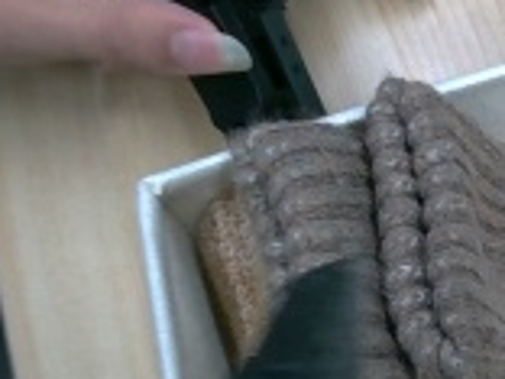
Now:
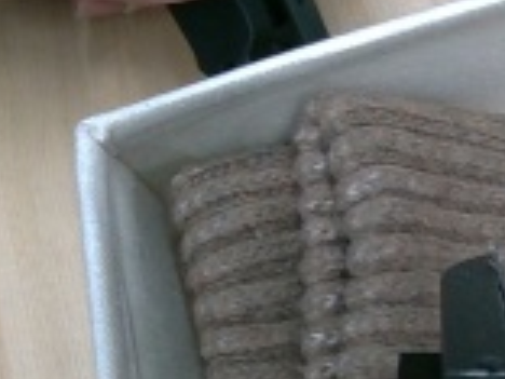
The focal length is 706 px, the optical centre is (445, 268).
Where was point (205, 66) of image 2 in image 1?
[218, 121]
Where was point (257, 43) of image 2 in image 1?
[264, 107]
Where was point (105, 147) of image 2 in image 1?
[160, 199]
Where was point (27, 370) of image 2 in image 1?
[59, 375]
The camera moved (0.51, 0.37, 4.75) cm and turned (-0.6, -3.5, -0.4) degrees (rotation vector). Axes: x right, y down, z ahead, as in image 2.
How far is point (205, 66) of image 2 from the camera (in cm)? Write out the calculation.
Match in image 1: (218, 121)
Lens distortion: small
Without the rotation = (218, 121) rotated by (0.6, 3.5, 0.4) degrees = (265, 114)
Shift in x = 265 − 205 = 60 px
Pixels from centre = 265 − 445 = -180 px
Depth = (focal length × move right − pixels from centre × move ahead) / shift = (706 × 0.51 − (-180) × 4.75) / 60 = (360.06 − (-855)) / 60 = 1215.06 / 60 = 20.3 cm
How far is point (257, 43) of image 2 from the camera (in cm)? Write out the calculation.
Match in image 1: (264, 107)
Lens distortion: small
Without the rotation = (264, 107) rotated by (0.6, 3.5, 0.4) degrees = (310, 100)
Shift in y = 100 − 43 = 57 px
Pixels from centre = 100 − 268 = -168 px
Depth = (focal length × move down − pixels from centre × move ahead) / shift = (706 × 0.37 − (-168) × 4.75) / 57 = (261.22 − (-798)) / 57 = 1059.22 / 57 = 18.6 cm
